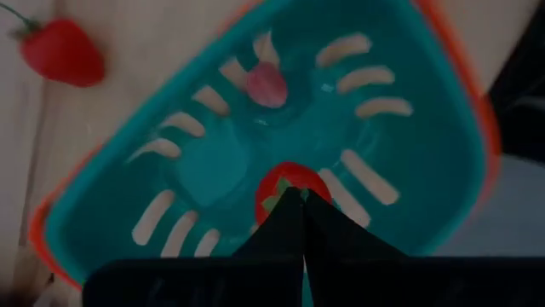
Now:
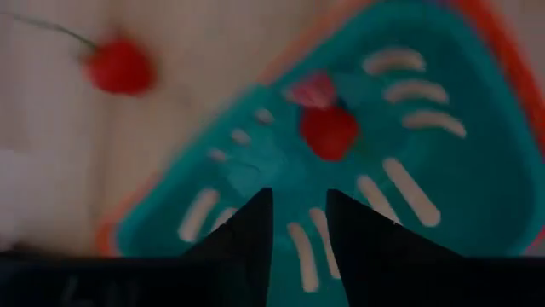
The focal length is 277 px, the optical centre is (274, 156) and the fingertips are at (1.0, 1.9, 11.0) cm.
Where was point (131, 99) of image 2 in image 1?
[76, 90]
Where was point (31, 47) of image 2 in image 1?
out of view
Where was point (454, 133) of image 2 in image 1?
[401, 114]
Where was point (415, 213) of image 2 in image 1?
[376, 197]
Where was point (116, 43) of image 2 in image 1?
[55, 21]
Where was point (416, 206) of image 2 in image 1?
[376, 192]
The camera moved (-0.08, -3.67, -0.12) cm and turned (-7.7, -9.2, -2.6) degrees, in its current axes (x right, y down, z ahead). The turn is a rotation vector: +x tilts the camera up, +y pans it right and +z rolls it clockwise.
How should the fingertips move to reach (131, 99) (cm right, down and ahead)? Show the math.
Same point in image 1: (76, 90)
Lens distortion: small
Corrected for the turn = (76, 90) rotated by (7.7, 9.2, 2.6) degrees = (134, 50)
Shift in y = 50 - 99 = -49 px
Pixels from centre = 50 - 156 = -106 px
Depth = (focal length * move down - pixels from centre * move ahead) / shift = (277 * (-3.67) - (-106) * (-0.12)) / (-49) = (-1016.59 - 12.72) / (-49) = -1029.31 / (-49) = 21.0 cm
Right of the camera: about -11.0 cm
Down from the camera: about -4.4 cm
Offset = (right, down, depth) - fingertips = (-11.0, -4.4, 21.0) - (1.0, 1.9, 11.0) = (-12.0, -6.3, 10.0) cm
Between the fingers? no
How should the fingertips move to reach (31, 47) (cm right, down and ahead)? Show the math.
Same point in image 1: out of view, so can't triangulate
Depth: about 19.9 cm
Right of the camera: about -17.7 cm
Down from the camera: about -7.9 cm
Offset = (right, down, depth) - fingertips = (-17.7, -7.9, 19.9) - (1.0, 1.9, 11.0) = (-18.7, -9.8, 8.9) cm
Between the fingers? no
